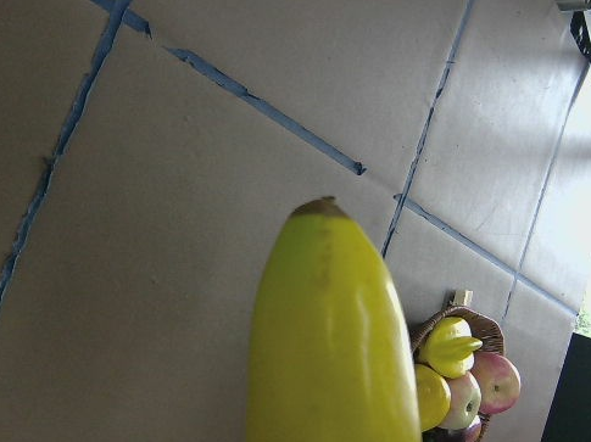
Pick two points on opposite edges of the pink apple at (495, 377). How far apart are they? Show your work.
Real size ≈ 8.0 cm
Opposite edges: (495, 353), (495, 413)
Apparent size = 413 − 353 = 60 px
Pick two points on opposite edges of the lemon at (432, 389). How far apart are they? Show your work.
Real size ≈ 6.2 cm
Opposite edges: (431, 369), (436, 425)
Apparent size = √((436 − 431)² + (425 − 369)²) = 56 px
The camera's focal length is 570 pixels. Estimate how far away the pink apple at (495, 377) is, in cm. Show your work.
Distance = focal length × real size ÷ apparent size = 570 × 8.0 ÷ 60 = 76.0 cm
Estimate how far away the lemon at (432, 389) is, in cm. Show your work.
Distance = focal length × real size ÷ apparent size = 570 × 6.2 ÷ 56 = 63.1 cm
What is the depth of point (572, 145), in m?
1.025
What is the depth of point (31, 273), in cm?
36.3
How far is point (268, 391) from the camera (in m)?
0.127
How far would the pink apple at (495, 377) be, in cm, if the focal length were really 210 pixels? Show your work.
Distance = focal length × real size ÷ apparent size = 210 × 8.0 ÷ 60 = 28.0 cm
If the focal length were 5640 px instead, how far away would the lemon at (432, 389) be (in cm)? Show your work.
Distance = focal length × real size ÷ apparent size = 5640 × 6.2 ÷ 56 = 624.4 cm
